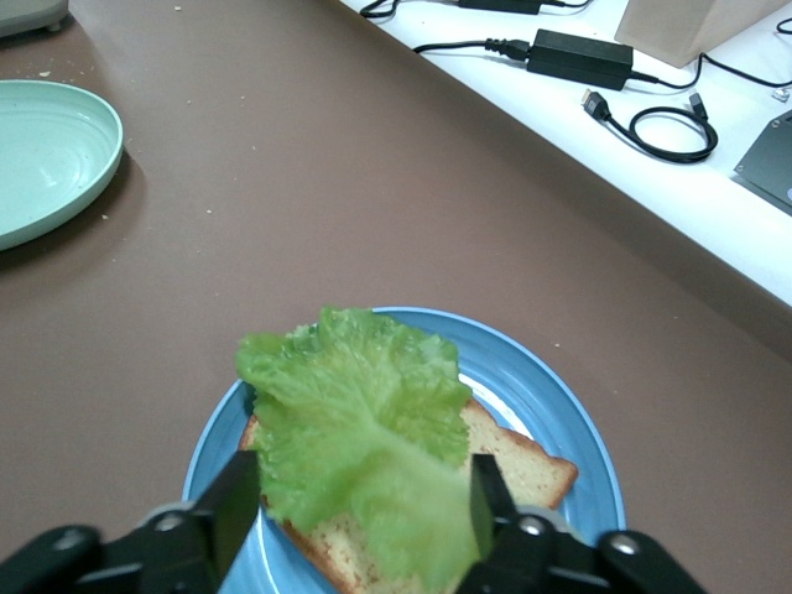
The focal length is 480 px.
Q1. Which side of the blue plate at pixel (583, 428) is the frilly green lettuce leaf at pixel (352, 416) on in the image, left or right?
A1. Left.

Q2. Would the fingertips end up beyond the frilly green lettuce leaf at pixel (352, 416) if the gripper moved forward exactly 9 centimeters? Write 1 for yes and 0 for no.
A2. 1

